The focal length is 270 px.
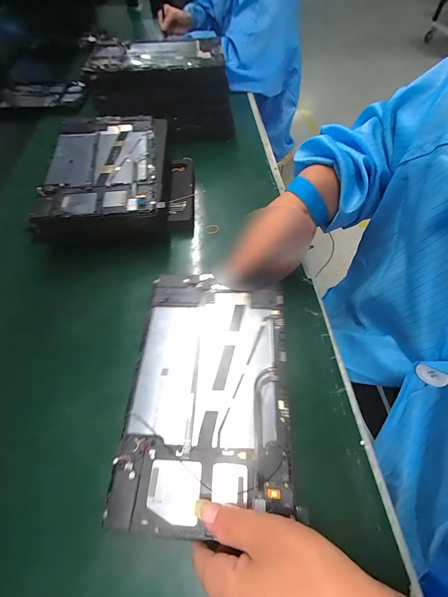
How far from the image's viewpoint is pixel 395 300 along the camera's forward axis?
0.231 meters

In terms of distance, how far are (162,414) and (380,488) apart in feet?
0.670

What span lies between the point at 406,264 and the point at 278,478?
202 mm

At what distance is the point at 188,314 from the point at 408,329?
20.7cm

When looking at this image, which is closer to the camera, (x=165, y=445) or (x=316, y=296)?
(x=165, y=445)

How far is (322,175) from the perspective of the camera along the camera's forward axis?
282mm

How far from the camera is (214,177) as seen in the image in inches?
19.30

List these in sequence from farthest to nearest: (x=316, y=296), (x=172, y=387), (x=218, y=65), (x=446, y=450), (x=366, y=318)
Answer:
(x=218, y=65) > (x=316, y=296) > (x=366, y=318) > (x=172, y=387) > (x=446, y=450)

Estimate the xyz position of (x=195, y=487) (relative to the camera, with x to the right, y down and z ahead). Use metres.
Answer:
(-0.023, 0.154, 0.217)

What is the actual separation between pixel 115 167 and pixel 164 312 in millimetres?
233

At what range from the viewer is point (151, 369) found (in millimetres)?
268

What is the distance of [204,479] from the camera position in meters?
0.220

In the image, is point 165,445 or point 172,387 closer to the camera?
point 165,445

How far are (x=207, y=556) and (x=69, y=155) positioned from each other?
0.496 meters

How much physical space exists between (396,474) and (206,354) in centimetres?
20.5

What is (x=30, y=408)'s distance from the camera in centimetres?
28.1

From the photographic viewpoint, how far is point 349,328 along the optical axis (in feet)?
1.091

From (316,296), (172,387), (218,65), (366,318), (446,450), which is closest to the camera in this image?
(446,450)

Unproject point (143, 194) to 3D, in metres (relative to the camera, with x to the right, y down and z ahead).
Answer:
(-0.106, -0.136, 0.349)

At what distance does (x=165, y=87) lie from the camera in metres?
0.463

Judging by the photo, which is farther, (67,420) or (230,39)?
(230,39)

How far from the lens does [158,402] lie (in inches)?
9.93

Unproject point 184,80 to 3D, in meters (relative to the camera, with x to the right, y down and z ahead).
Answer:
(-0.069, -0.377, 0.463)
